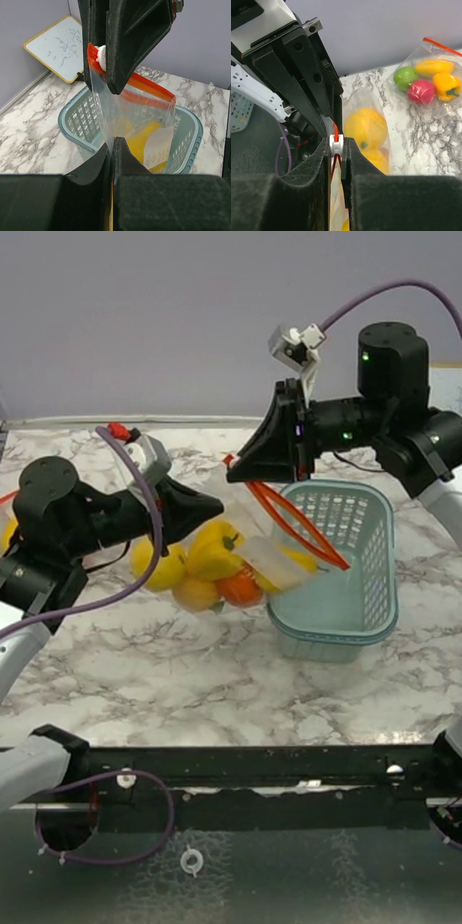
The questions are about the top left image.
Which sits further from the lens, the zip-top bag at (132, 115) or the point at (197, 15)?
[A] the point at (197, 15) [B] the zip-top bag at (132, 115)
A
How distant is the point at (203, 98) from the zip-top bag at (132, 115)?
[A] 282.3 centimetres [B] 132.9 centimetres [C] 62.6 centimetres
C
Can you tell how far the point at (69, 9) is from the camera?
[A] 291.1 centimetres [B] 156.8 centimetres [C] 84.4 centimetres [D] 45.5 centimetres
C
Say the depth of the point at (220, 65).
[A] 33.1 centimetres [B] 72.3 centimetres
B
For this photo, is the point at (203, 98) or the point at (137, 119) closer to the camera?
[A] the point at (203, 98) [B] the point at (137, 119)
B
